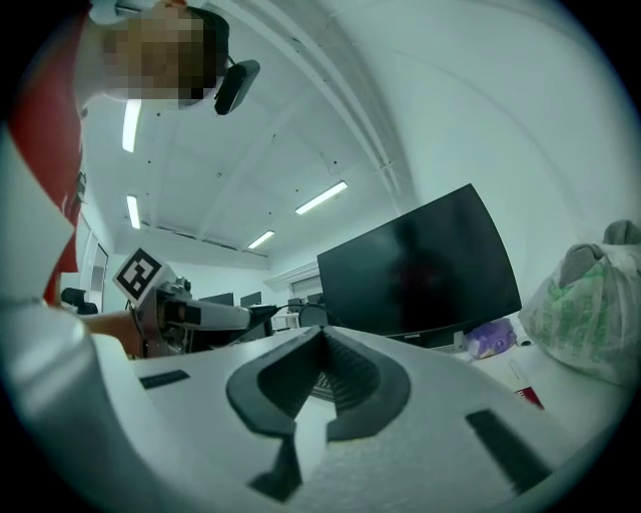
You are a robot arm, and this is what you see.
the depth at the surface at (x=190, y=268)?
About 3.73m.
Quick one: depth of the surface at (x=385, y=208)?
About 3.54m.
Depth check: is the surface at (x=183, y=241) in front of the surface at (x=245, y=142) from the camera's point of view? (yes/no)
No.
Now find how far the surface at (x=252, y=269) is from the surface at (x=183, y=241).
About 2.57m.
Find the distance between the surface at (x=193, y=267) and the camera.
About 3.81m.
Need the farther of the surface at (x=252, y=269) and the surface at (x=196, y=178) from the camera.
The surface at (x=252, y=269).
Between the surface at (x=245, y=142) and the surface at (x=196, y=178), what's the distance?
About 1.35m.
